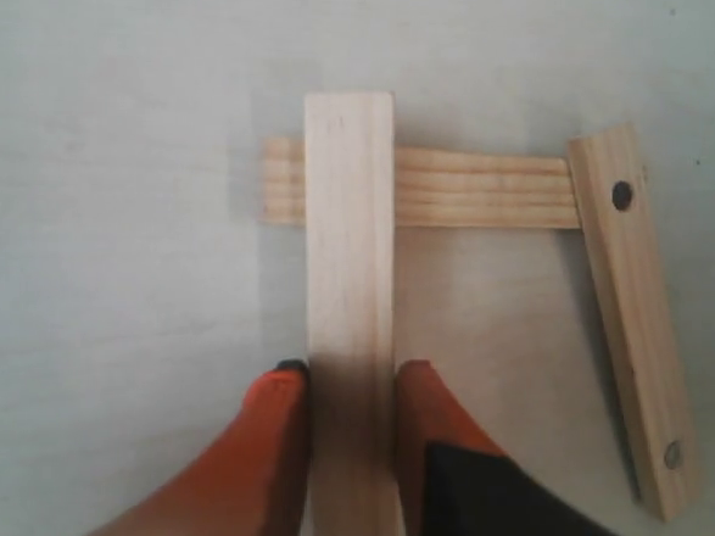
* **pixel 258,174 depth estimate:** 13.5 centimetres
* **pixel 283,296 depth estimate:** 13.8 centimetres
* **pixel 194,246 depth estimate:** 13.0 centimetres
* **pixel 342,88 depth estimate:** 14.1 centimetres
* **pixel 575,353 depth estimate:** 16.7 centimetres
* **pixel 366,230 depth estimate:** 10.9 centimetres
